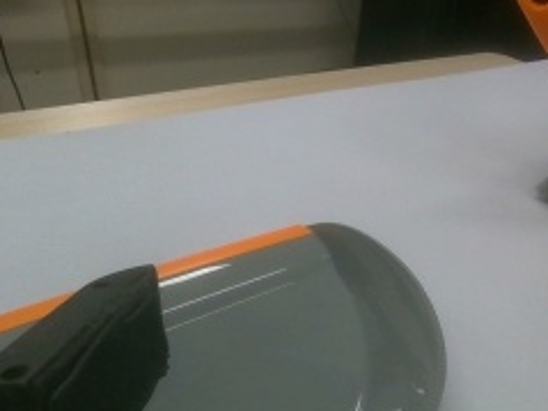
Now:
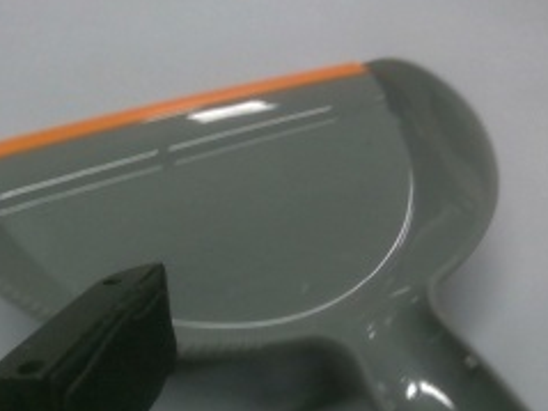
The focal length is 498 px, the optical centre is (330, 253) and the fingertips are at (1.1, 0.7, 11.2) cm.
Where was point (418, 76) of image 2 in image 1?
[355, 237]
